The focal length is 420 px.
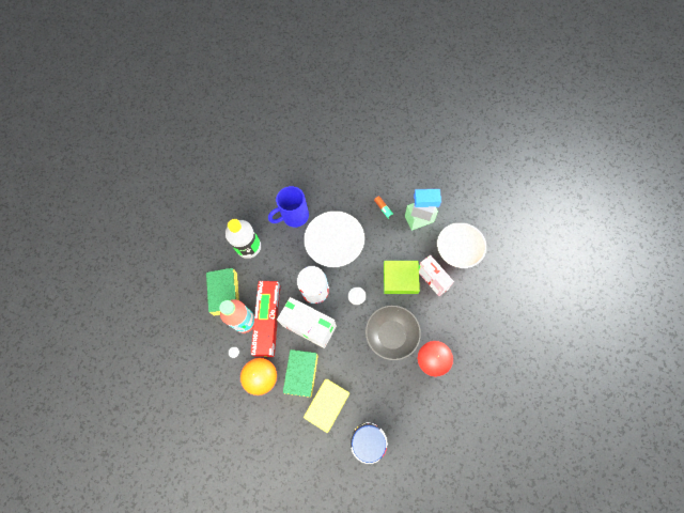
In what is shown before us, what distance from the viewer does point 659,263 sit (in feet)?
3.51

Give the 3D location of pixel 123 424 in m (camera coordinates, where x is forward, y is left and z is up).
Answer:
(0.990, 0.512, -0.394)

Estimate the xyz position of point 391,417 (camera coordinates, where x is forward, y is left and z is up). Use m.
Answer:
(0.971, -0.114, -0.370)

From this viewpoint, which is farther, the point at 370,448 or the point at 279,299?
the point at 279,299

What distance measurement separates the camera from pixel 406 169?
1196 millimetres

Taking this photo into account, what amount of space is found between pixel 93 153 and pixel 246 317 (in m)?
0.74

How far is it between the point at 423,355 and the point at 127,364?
2.353 ft

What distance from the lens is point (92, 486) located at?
0.95 metres

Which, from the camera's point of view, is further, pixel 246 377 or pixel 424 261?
pixel 424 261

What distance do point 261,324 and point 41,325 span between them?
579 mm

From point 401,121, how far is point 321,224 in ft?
1.34

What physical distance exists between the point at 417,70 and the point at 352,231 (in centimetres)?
58.7

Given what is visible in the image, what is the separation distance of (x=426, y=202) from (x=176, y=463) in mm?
830

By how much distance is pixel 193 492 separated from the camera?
935 millimetres

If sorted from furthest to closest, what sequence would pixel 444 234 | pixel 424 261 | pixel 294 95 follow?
pixel 294 95 → pixel 444 234 → pixel 424 261

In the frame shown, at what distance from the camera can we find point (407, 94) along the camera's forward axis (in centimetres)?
128.7

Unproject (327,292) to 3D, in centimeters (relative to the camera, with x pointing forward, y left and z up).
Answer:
(105.3, 3.6, -8.9)

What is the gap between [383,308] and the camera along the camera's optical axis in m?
1.02

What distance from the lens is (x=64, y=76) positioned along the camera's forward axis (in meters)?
1.37

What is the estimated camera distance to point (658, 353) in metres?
0.99

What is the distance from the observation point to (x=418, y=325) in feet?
3.29

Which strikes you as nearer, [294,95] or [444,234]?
[444,234]

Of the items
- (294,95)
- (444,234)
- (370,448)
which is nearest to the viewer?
(370,448)
